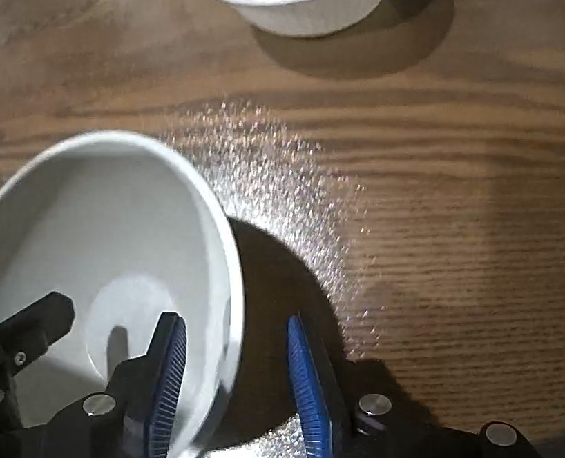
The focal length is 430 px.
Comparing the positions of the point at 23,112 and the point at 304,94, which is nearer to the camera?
the point at 304,94

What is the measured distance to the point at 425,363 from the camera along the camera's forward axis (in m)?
0.151

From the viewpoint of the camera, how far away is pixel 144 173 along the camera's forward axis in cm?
15.7

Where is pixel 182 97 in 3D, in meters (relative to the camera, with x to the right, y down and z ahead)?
(-0.055, -0.073, 0.224)

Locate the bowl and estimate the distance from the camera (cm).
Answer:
(103,240), 18.1 cm

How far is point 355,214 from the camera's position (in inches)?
6.98

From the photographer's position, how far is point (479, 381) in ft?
0.468

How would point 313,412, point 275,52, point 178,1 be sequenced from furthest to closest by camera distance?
1. point 178,1
2. point 275,52
3. point 313,412

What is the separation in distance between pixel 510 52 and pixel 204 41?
174mm

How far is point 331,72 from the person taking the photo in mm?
204

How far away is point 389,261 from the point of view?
167 millimetres

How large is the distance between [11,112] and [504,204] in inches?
12.98

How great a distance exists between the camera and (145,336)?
0.580ft

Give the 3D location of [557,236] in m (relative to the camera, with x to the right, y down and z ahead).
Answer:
(0.115, 0.004, 0.151)

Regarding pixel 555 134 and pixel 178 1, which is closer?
pixel 555 134

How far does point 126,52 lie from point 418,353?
247mm

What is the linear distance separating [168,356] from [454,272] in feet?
0.373

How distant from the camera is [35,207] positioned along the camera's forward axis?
6.59 inches
